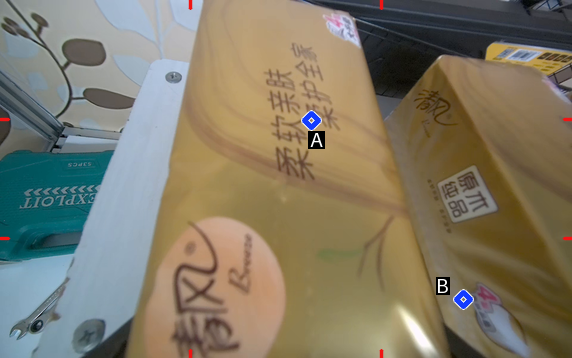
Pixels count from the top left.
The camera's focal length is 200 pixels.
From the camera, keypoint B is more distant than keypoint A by 3.3 cm.
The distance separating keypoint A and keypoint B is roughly 12.3 cm.
